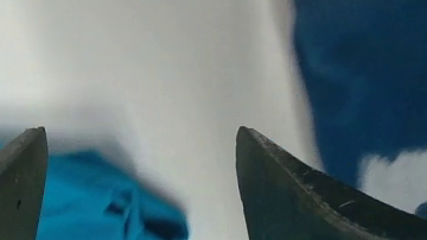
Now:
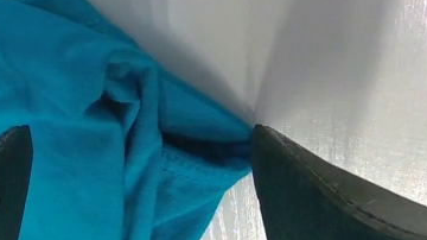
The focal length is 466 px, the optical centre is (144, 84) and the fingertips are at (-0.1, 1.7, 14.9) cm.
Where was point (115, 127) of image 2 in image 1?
[118, 220]
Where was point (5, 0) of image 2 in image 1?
[58, 157]
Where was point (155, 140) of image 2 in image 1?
[140, 226]
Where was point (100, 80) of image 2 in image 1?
[109, 194]
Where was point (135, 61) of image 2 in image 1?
[127, 184]
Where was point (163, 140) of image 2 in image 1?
[143, 225]
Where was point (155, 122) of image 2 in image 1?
[139, 215]
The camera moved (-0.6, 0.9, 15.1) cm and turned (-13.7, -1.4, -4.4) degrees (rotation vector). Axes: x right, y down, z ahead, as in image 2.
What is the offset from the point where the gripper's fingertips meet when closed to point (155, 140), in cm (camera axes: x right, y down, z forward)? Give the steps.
In image 1: (140, 226)
Lens distortion: too large to triangulate
Depth by eye ~ 15.1 cm
Right of the camera = (x - centre x) * depth / focal length = (155 - 144) * 15.1 / 466 = 0.4 cm
Down from the camera = (y - centre y) * depth / focal length = (140 - 84) * 15.1 / 466 = 1.8 cm
From the fingertips = (right, down, depth) - fingertips = (0.4, 1.8, 15.1) - (-0.1, 1.7, 14.9) = (0.5, 0.1, 0.2) cm
Between the fingers? yes
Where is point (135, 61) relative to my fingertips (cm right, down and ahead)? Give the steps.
In image 1: (127, 184)
Lens distortion: small
Corrected for the turn = (127, 184) rotated by (13.7, 1.4, 4.4) degrees = (135, 70)
Shift in y = 70 - 61 = 9 px, too small to triangulate
Depth by eye ~ 14.0 cm
Right of the camera = (x - centre x) * depth / focal length = (135 - 144) * 14.0 / 466 = -0.3 cm
Down from the camera = (y - centre y) * depth / focal length = (61 - 84) * 14.0 / 466 = -0.7 cm
From the fingertips = (right, down, depth) - fingertips = (-0.3, -0.7, 14.0) - (-0.1, 1.7, 14.9) = (-0.2, -2.4, -0.9) cm
Between the fingers? no
